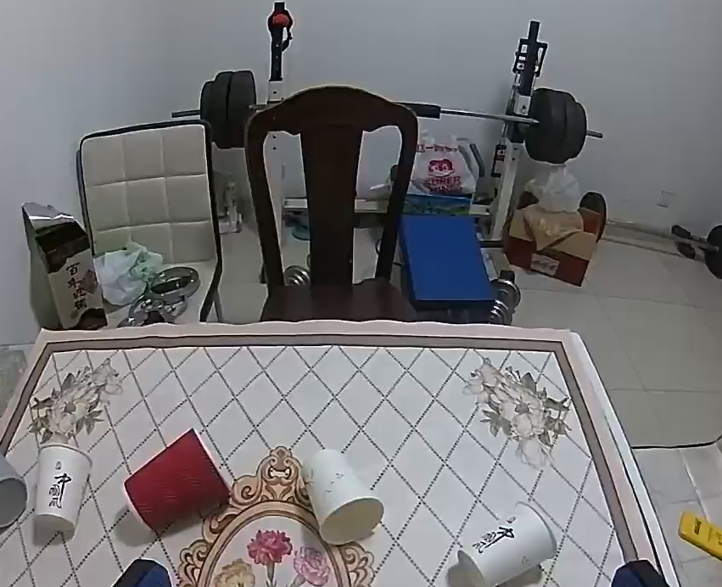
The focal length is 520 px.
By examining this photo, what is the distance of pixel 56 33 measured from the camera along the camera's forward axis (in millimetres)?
1114

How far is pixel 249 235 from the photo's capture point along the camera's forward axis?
7.934ft

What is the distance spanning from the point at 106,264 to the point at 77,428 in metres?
0.763

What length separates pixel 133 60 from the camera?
1674mm

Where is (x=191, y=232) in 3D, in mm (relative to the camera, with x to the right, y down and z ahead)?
(-486, -193, 1458)

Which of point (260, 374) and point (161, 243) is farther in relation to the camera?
point (161, 243)

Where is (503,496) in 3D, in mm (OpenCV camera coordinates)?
(169, 236, 567)

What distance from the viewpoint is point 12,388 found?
680 mm

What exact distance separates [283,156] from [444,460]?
6.640ft

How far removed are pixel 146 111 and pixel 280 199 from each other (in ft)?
2.906

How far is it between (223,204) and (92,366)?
1.784 meters

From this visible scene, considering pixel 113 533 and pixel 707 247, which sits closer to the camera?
pixel 113 533

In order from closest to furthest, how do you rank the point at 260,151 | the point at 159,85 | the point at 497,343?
the point at 497,343 → the point at 260,151 → the point at 159,85

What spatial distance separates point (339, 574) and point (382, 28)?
7.109 ft

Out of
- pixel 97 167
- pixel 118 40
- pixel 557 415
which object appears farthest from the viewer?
pixel 118 40

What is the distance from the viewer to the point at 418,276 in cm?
179.6

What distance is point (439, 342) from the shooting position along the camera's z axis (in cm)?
78.5

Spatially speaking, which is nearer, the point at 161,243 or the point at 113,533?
the point at 113,533

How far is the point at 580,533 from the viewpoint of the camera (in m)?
0.525

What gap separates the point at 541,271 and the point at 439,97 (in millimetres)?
920

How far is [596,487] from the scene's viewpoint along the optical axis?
577 millimetres

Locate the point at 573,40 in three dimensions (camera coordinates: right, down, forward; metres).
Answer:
(0.933, -1.229, 2.087)

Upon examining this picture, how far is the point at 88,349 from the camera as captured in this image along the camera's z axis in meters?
0.754
